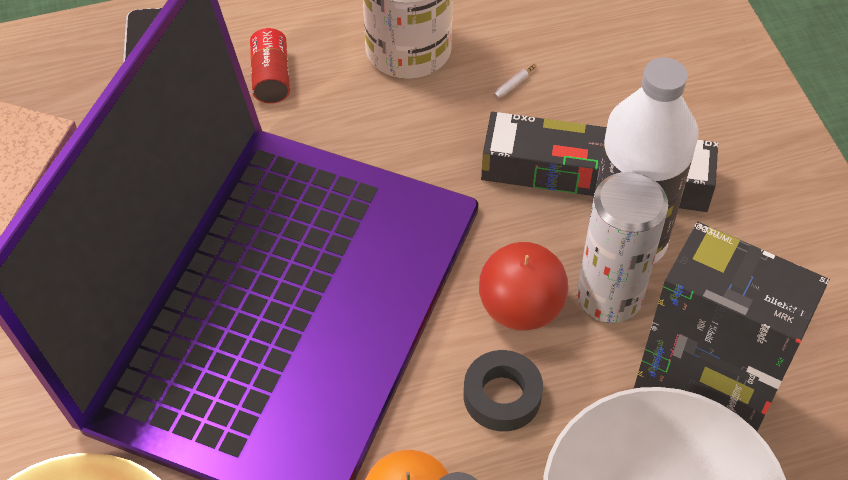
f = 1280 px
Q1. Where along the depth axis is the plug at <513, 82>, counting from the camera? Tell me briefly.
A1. The camera is separated from the plug at <513, 82> by 1143 mm.

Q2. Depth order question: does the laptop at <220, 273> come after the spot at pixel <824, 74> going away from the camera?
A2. no

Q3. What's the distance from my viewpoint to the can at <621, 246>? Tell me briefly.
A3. The depth of the can at <621, 246> is 919 mm.

